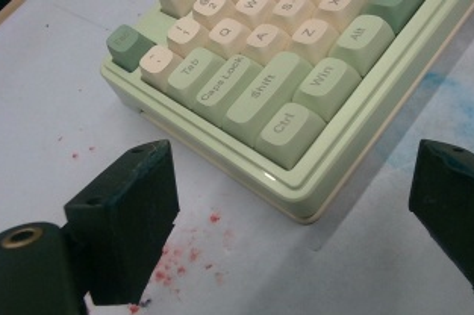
> The Ctrl key at x=294, y=127: how wide (cm)? A rough figure will do. Tell me briefly.
2 cm
> distance camera the keyboard
Report lengths in cm. A rough figure will do. Answer in a sentence.
The keyboard sits about 13 cm away.
